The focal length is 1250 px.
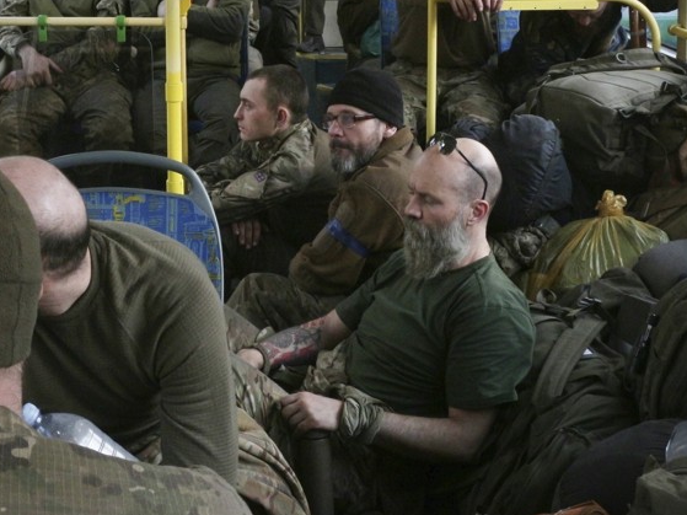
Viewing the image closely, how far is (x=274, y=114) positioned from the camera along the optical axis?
4.70 meters

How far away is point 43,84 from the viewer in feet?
19.3

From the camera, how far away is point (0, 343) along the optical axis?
1203mm

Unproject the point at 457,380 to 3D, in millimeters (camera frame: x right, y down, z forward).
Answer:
(289, 311, 3220)

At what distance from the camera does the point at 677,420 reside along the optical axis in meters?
2.93

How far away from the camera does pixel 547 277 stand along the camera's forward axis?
432cm

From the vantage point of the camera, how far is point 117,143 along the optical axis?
18.9ft

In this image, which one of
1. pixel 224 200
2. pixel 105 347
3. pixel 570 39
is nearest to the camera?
pixel 105 347

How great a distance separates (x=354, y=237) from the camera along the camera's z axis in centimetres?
396

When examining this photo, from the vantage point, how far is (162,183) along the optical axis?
5.25m

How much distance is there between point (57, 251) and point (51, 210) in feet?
0.26

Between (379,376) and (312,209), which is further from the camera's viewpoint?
(312,209)

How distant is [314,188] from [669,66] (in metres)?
1.59

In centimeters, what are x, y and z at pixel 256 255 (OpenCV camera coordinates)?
(-34, -1, 481)

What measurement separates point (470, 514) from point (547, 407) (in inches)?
13.4

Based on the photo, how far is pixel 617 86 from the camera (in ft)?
16.1

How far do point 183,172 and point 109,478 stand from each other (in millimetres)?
2042

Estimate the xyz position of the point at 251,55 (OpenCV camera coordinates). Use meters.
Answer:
(-0.52, -1.13, 7.01)

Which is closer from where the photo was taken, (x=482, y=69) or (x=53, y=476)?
(x=53, y=476)

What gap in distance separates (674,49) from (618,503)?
4.19 metres

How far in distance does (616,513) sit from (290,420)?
84 cm

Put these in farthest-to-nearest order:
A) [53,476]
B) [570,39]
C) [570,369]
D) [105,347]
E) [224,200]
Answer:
1. [570,39]
2. [224,200]
3. [570,369]
4. [105,347]
5. [53,476]

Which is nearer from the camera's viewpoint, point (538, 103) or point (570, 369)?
point (570, 369)
